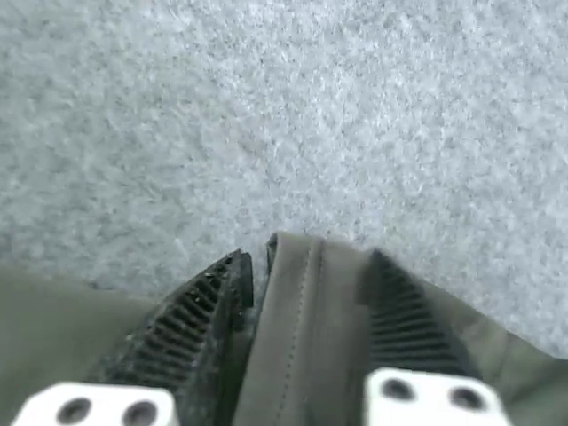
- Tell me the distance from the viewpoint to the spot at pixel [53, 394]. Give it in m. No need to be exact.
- It's 0.07 meters away.
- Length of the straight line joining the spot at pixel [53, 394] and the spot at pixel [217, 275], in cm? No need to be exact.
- roughly 5 centimeters
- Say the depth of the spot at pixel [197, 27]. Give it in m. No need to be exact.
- Close to 0.14 meters.
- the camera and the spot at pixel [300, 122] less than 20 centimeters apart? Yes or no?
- yes
